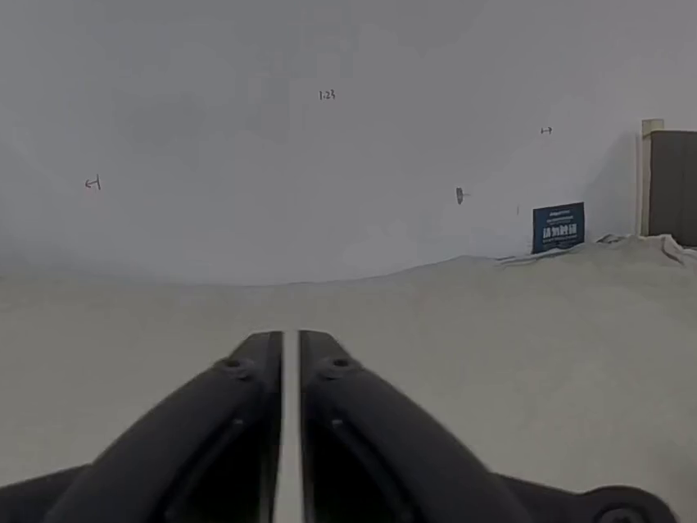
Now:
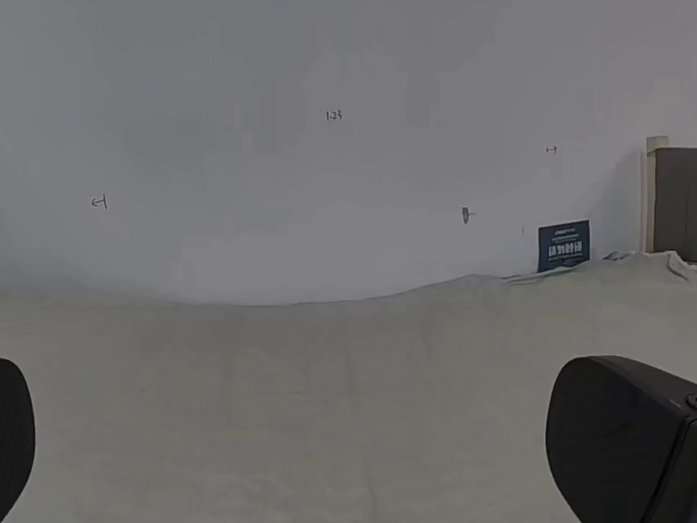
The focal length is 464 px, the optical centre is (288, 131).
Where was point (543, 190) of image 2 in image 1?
[536, 171]
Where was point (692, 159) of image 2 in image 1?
[687, 142]
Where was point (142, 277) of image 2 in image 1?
[135, 258]
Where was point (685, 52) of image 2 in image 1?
[682, 35]
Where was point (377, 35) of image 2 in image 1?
[370, 15]
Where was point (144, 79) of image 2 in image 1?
[137, 60]
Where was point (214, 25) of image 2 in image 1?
[207, 5]
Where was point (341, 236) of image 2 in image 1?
[334, 216]
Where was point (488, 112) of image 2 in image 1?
[482, 93]
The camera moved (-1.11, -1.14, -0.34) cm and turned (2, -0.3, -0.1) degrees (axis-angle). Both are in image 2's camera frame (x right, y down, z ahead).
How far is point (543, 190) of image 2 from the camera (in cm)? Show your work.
Match in image 1: (536, 171)
Lens distortion: too large to triangulate
Depth by eye ≈ 116.1 cm
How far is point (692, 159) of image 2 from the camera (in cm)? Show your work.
Match in image 1: (687, 142)
Lens distortion: too large to triangulate
Depth by eye ≈ 89.5 cm
